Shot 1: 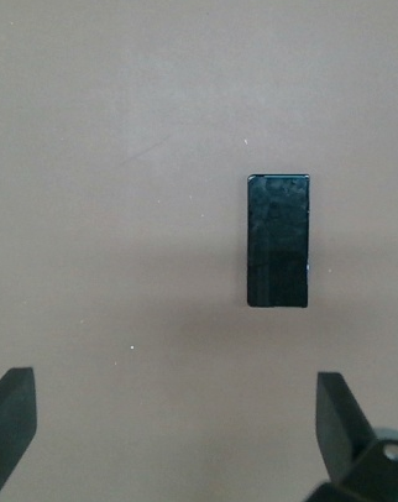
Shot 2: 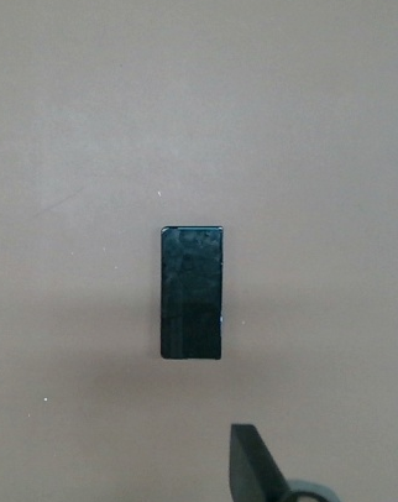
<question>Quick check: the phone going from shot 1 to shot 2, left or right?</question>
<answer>Left.</answer>
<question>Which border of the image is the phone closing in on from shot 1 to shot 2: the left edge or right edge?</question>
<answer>Left edge.</answer>
